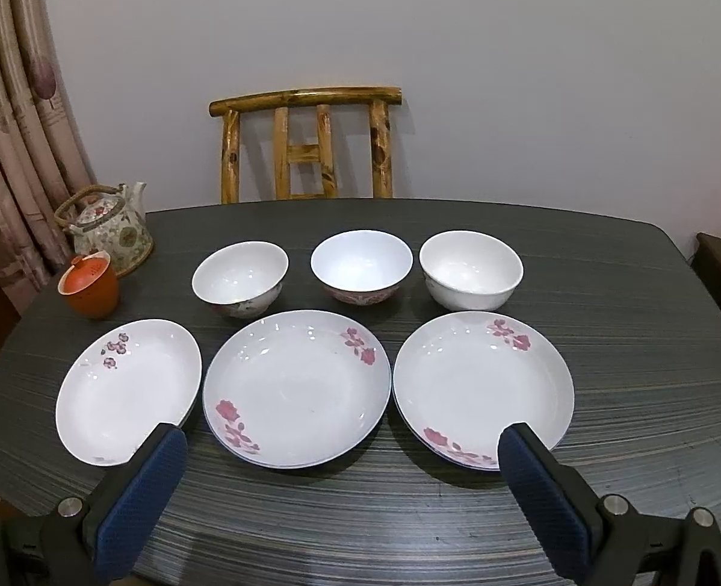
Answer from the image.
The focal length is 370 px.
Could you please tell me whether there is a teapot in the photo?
Yes, there is.

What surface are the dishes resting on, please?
A dark table with a streaked, wood-grain pattern.

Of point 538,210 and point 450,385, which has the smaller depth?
point 450,385

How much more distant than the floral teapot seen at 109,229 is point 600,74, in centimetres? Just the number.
7.7

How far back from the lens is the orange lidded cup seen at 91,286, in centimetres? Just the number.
39.3

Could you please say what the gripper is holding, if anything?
The gripper is open and isn't holding anything.

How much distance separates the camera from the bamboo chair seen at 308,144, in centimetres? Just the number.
76.4

